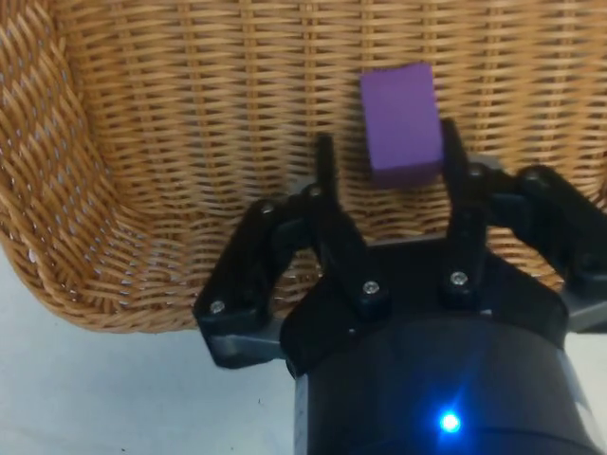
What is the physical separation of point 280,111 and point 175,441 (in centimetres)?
30.0

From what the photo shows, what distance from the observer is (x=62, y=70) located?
9.77 inches

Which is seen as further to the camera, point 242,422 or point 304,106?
point 242,422

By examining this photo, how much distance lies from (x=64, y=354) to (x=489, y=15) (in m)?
0.330

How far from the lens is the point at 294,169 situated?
27.7 cm

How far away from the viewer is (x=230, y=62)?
0.246 metres

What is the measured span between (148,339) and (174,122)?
17.0cm

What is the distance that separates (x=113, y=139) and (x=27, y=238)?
6.0cm

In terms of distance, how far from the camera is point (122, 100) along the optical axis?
25.9 centimetres

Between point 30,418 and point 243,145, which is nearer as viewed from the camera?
point 243,145

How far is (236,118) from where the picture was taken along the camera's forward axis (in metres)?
0.263

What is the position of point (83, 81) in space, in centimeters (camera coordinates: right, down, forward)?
(-9.7, -6.8, 25.5)

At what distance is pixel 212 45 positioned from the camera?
0.243m

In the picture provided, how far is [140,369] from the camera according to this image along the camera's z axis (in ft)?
1.301

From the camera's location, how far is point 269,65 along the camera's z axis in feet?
0.810

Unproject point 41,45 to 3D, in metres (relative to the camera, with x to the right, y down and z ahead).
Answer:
(-0.107, -0.078, 0.236)

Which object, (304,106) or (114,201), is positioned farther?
(114,201)

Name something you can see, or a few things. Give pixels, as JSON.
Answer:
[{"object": "purple triangular block", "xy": [401, 123]}]
